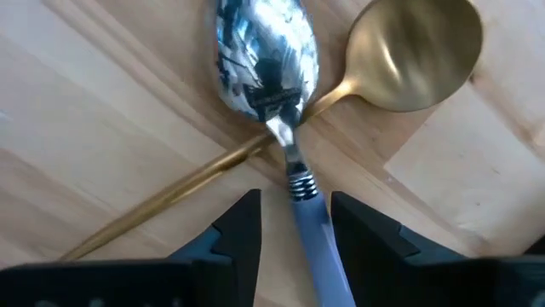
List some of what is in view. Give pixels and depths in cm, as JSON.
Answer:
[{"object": "blue-purple handle", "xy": [307, 212], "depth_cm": 10.0}]

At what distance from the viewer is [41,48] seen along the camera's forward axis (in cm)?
8.9

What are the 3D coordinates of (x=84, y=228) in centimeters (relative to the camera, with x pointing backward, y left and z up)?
(-10.9, 7.7, -3.0)

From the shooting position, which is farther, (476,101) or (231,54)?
(476,101)

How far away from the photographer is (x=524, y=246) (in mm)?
128

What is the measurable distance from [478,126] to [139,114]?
0.424ft

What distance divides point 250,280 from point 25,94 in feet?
0.319

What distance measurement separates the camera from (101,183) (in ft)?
0.342

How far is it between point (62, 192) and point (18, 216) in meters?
0.021

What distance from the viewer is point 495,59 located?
10.1 centimetres

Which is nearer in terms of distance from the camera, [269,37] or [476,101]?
[269,37]

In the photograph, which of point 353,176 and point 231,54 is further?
point 353,176

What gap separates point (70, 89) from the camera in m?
0.093

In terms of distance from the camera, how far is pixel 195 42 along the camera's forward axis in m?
0.092

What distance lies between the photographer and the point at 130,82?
0.309ft

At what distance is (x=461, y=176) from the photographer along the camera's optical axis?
0.115 metres

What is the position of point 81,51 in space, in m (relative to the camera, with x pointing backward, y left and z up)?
(-0.090, 0.065, 0.034)

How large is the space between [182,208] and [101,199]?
0.102 ft
